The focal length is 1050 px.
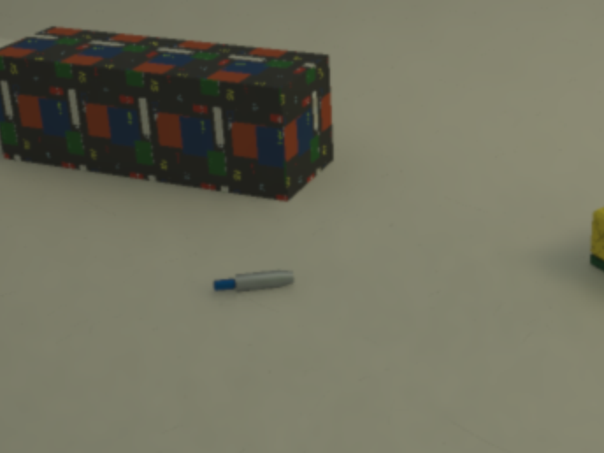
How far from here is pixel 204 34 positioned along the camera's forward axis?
3.131 ft

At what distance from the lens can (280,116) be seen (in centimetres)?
60.3

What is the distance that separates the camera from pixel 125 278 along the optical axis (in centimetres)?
55.6

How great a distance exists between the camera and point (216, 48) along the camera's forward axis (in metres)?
0.668

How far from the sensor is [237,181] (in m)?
0.636

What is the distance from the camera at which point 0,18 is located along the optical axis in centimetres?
103.1

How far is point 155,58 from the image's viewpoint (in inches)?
25.75

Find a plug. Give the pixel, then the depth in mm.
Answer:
(255,281), 531 mm

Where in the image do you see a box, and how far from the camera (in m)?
(165, 109), 0.636 m

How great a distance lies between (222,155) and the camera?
63.3 cm
